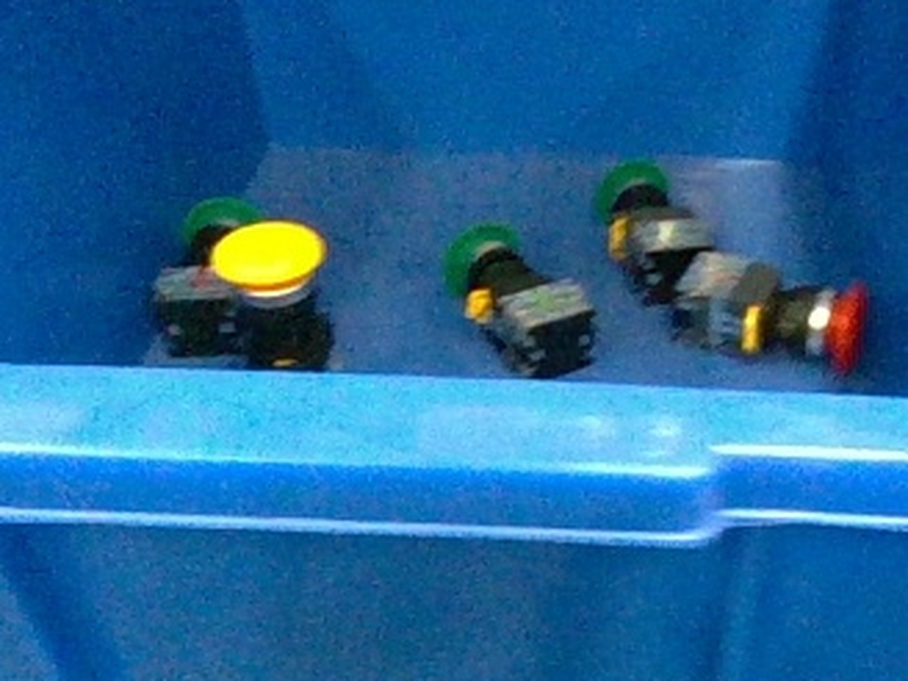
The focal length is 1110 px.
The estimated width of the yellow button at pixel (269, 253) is 43 mm.
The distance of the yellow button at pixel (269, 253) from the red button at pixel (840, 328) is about 225 mm.
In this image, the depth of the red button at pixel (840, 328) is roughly 445 mm.
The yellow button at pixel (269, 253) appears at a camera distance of 419 mm.
